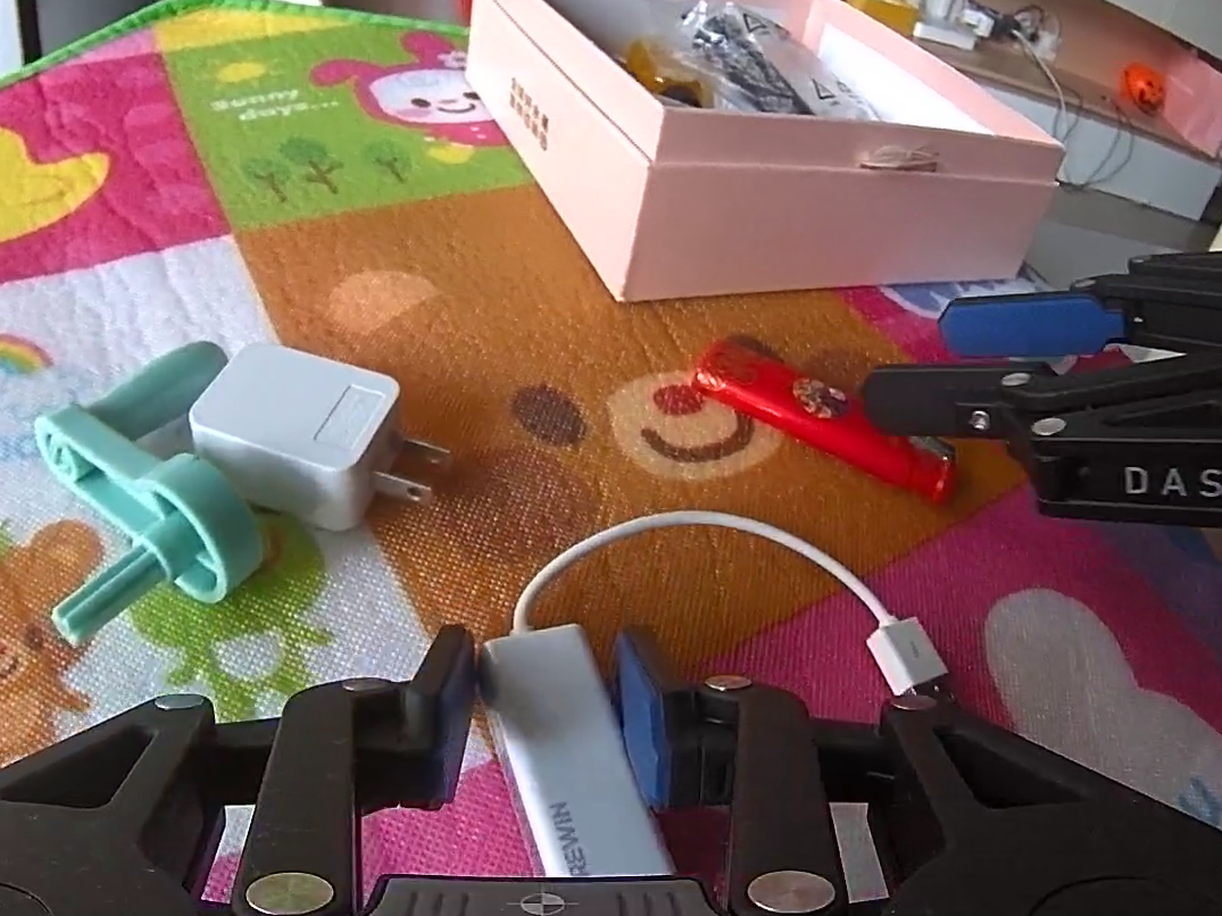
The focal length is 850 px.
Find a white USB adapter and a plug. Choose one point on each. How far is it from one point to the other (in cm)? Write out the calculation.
White USB adapter: pixel (551, 719), depth ≈ 13.7 cm
Plug: pixel (306, 436), depth ≈ 18.5 cm
Gap across the image ≈ 7.2 cm
Depth gap = 18.5 - 13.7 = 4.8 cm
Straight-line distance = √(gap across the image² + depth gap²) = √(7.2² + 4.8²) = 8.7 cm
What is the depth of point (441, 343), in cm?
24.8
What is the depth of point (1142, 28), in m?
1.90
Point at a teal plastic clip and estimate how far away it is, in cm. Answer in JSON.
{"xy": [192, 530], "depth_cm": 16.0}
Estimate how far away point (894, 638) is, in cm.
17.8
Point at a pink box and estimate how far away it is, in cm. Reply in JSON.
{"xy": [679, 201], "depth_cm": 25.2}
